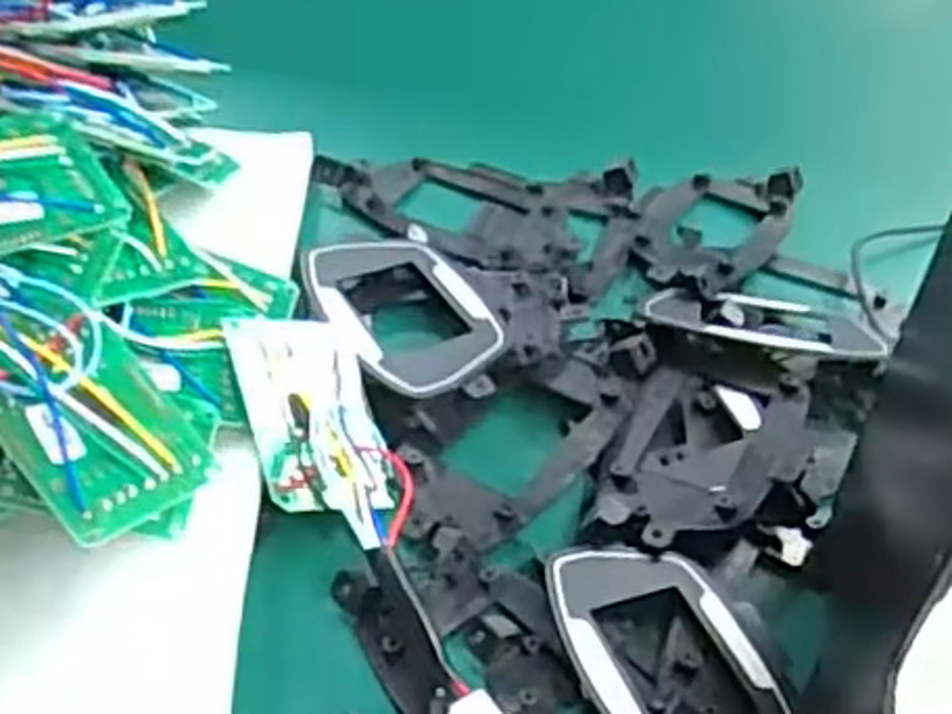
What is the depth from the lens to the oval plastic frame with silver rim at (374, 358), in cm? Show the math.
Edges: (337, 243), (458, 388)
True size parallel to the image plane ≈ 7.4 cm
Size in the image = √((458 − 337)² + (388 − 243)²) = 189 px
Focal length ≈ 1190 px
Depth = focal length × true size / size in the image = 1190 × 7.4 / 189 = 46.6 cm
